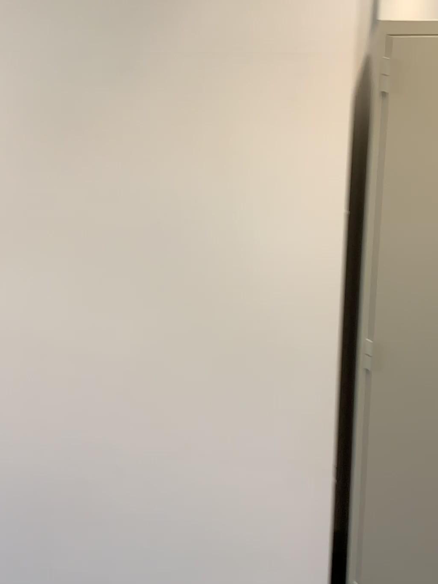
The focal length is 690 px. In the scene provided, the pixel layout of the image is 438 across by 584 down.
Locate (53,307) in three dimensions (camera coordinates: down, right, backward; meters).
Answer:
(0.05, -0.52, -2.18)

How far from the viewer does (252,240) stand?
6.66ft

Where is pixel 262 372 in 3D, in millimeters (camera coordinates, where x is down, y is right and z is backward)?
(247, 134, -2112)

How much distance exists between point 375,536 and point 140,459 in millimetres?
780

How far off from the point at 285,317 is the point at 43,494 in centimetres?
101

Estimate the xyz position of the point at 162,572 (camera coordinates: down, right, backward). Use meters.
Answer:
(0.93, -0.19, -2.31)

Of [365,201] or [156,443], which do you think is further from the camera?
[156,443]

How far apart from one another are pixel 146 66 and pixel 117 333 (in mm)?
808

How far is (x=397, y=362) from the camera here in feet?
6.63

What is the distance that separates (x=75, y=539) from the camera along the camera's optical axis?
91.9 inches

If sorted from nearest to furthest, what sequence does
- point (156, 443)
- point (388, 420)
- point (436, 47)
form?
1. point (436, 47)
2. point (388, 420)
3. point (156, 443)

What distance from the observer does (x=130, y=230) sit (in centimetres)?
208

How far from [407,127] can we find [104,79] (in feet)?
2.88

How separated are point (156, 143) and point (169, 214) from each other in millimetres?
211

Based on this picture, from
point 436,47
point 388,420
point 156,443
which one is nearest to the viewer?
point 436,47

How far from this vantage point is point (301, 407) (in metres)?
2.11

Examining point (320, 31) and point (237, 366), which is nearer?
point (320, 31)

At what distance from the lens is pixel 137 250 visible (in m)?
2.09

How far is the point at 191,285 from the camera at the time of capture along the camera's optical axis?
209 centimetres

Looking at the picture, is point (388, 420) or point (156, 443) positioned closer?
point (388, 420)

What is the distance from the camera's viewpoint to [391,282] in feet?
6.48

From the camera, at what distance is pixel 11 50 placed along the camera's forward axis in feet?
6.66

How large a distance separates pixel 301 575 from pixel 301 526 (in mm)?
169
